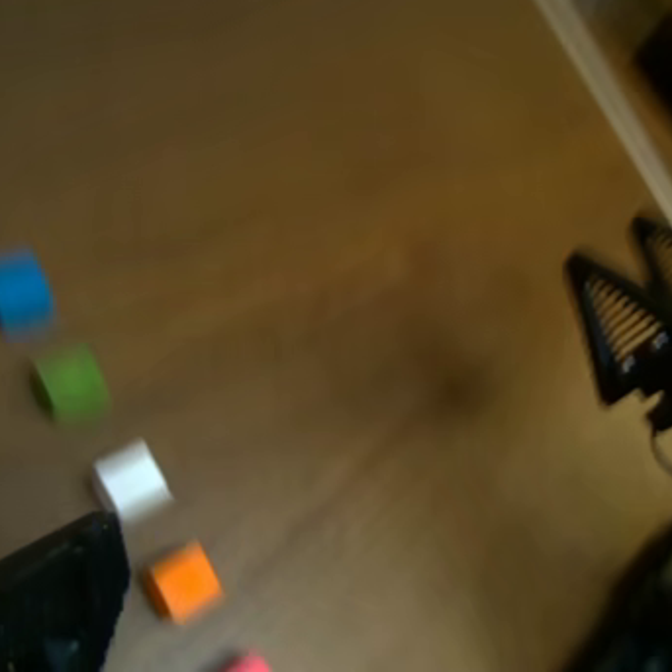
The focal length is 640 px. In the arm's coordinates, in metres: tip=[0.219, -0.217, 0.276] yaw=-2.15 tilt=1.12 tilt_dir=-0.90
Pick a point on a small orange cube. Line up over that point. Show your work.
Small orange cube: at (183, 582)
Going straight down, the gripper lands at: (131, 647)
Offset right in the image ≈ 0.017 m
Offset up in the image ≈ 0.031 m
Image right, in the arm's axes = (cos(yaw), sin(yaw)) = (cos(-2.15), sin(-2.15)) = (-0.547, -0.837)
Image up, in the arm's axes = (-sin(yaw), cos(yaw)) = (0.837, -0.547)
Move = offset right * image right + offset up * image up = 0.017 * (-0.547, -0.837) + 0.031 * (0.837, -0.547) = (0.017, -0.031) m
New position = tip + move = (0.219, -0.217) + (0.017, -0.031) = (0.236, -0.248) m
Distance to move = sqrt(0.017^2 + (-0.031)^2) = 0.035 m
Lined up before moving (within 0.02 m)? 0.035 >= 0.02, so no
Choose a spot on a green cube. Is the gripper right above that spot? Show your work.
Green cube: at (73, 394)
Going straight down, the gripper lands at: (131, 647)
Offset right in the image ≈ -0.062 m
Offset up in the image ≈ 0.117 m
Image right, in the arm's axes = (cos(yaw), sin(yaw)) = (cos(-2.15), sin(-2.15)) = (-0.547, -0.837)
Image up, in the arm's axes = (-sin(yaw), cos(yaw)) = (0.837, -0.547)
Move = offset right * image right + offset up * image up = -0.062 * (-0.547, -0.837) + 0.117 * (0.837, -0.547) = (0.132, -0.012) m
New position = tip + move = (0.219, -0.217) + (0.132, -0.012) = (0.351, -0.229) m
Distance to move = sqrt(0.132^2 + (-0.012)^2) = 0.133 m
Lined up (within 0.02 m)? 0.133 >= 0.02, so no
